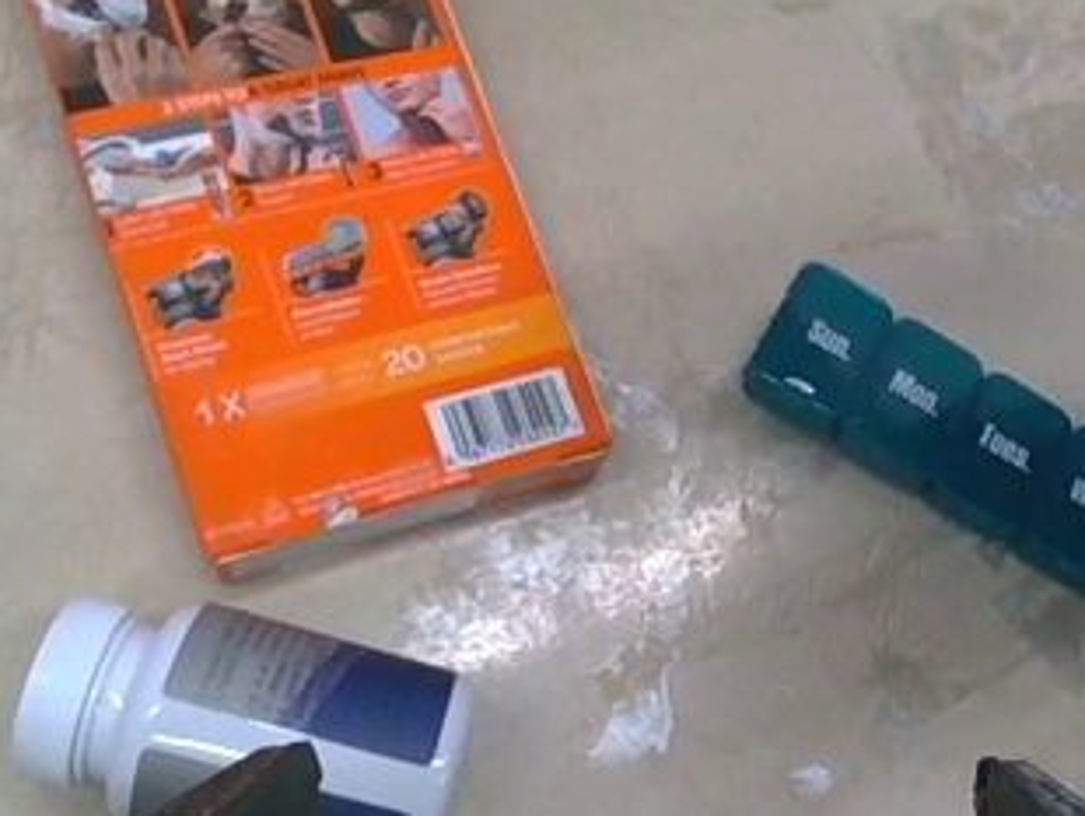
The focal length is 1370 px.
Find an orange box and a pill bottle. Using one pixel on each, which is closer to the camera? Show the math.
Orange box: pixel (358, 348), depth ≈ 32.4 cm
Pill bottle: pixel (141, 709), depth ≈ 26.8 cm
Comparison: 26.8 < 32.4
Answer: pill bottle
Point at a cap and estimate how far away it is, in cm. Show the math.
Location: (61, 674)
Edge pixels: (38, 778), (93, 601)
Size in pixels = sqrt((93 - 38)^2 + (778 - 601)^2) = 185 px
Actual size ≈ 3.7 cm
Distance from the camera = focal length * actual size / size in pixels = 1370 * 3.7 / 185 = 27.4 cm
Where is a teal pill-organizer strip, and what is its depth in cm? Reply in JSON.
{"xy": [855, 372], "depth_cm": 35.9}
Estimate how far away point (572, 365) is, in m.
0.34
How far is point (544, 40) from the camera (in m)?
0.39
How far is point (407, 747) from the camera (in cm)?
27.8
